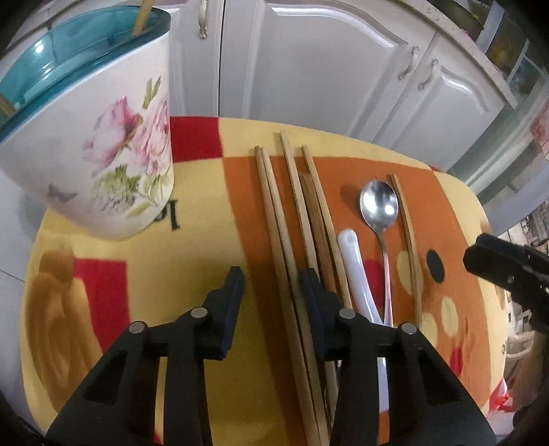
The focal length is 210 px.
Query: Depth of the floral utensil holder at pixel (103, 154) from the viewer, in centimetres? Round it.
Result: 6
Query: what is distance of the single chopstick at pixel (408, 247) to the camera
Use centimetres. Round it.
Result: 15
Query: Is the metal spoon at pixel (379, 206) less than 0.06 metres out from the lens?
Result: no
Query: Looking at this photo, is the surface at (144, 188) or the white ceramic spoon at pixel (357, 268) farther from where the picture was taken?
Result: white ceramic spoon at pixel (357, 268)
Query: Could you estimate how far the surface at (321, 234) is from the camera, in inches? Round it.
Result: 6
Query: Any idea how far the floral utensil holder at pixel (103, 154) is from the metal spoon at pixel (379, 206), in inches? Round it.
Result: 7
